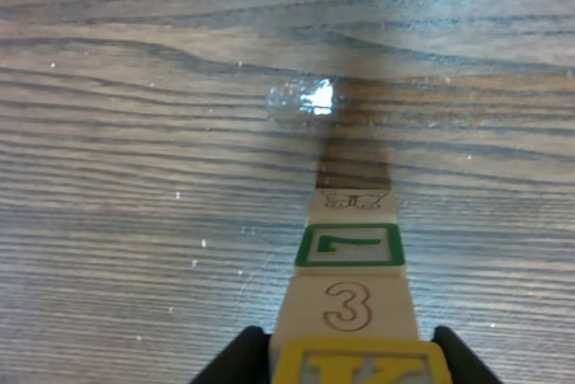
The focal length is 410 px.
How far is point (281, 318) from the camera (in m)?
0.089
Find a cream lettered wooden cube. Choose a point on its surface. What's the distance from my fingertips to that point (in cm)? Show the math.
Where the fingertips would meet: at (333, 350), depth: about 9.5 cm
Cream lettered wooden cube: at (340, 205), depth: about 14.8 cm
Ahead = object depth - fingertip depth = 14.8 - 9.5 = 5.3 cm
Right of the fingertips: about 0.2 cm
Down from the fingertips: about -3.3 cm
Distance = sqrt(ahead^2 + right^2 + down^2) = sqrt(5.3^2 + 0.2^2 + (-3.3)^2) = 6.2 cm
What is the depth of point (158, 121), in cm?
15.7
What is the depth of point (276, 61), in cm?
14.8
